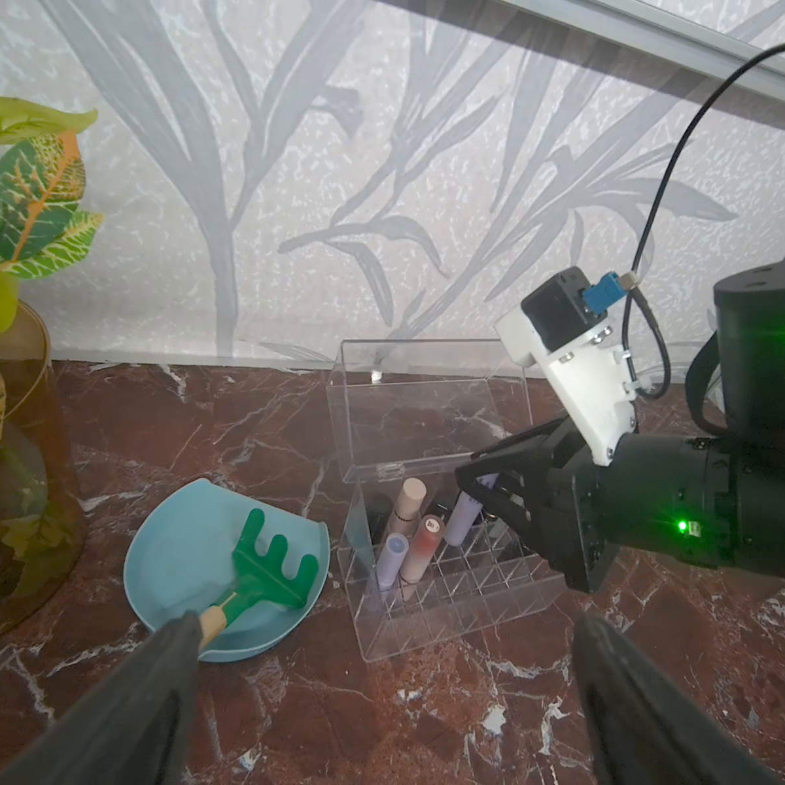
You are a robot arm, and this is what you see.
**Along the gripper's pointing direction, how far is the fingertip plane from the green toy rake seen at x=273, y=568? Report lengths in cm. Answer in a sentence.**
Moving straight along its axis, the tool tip reaches the level of the green toy rake seen at x=273, y=568 after 18.6 centimetres.

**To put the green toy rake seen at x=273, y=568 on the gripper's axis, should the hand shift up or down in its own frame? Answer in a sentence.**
In the tool frame, pointing straight at the green toy rake seen at x=273, y=568 requires the gripper to move down.

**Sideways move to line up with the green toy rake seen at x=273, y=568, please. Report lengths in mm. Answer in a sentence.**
The left/right displacement of the green toy rake seen at x=273, y=568 relative to the tool tip is 85 millimetres to the left.

